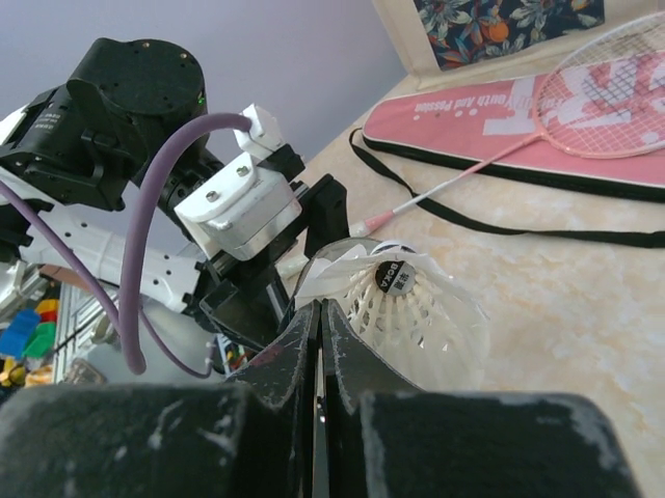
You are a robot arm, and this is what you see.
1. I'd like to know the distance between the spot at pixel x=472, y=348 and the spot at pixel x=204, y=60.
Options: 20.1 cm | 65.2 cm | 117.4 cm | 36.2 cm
65.2 cm
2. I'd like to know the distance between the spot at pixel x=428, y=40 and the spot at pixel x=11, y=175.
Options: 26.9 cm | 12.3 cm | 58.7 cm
58.7 cm
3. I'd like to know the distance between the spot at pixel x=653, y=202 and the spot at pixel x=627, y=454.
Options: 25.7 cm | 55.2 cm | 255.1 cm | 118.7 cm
25.7 cm
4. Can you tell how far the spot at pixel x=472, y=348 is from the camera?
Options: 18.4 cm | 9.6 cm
18.4 cm
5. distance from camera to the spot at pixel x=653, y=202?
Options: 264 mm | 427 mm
427 mm
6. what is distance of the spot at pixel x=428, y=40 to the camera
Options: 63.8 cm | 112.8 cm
63.8 cm
